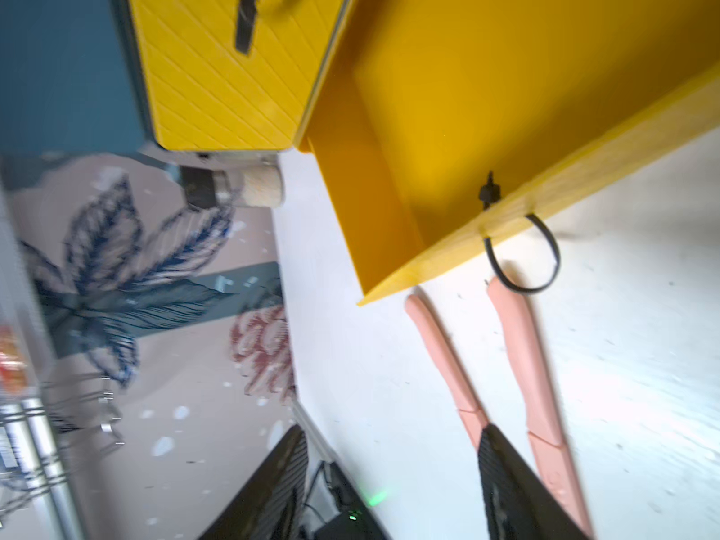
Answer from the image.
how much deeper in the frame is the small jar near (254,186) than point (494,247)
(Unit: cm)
Approximately 29.6 centimeters.

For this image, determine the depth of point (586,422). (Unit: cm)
Its depth is about 13.8 centimeters.

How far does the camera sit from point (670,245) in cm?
Somewhere near 10.1 centimeters.

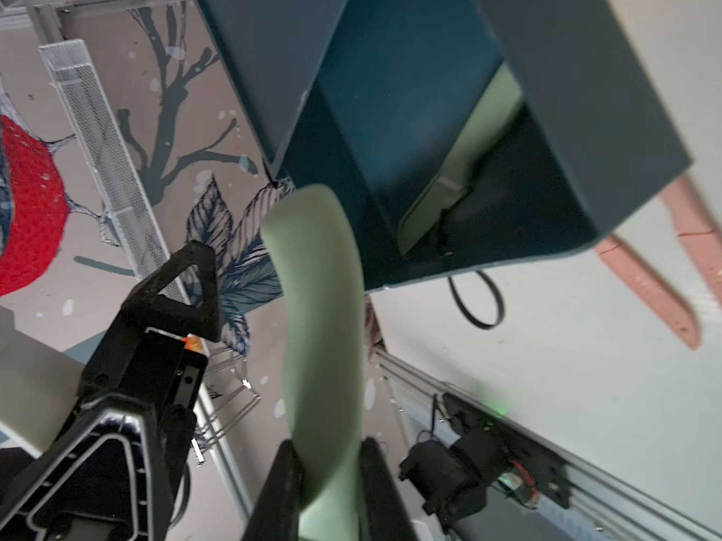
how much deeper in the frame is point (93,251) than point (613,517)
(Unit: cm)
Approximately 12.1 centimeters.

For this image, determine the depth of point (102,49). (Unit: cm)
Its depth is about 51.6 centimeters.

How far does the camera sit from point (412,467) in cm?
Somewhere near 51.4 centimeters.

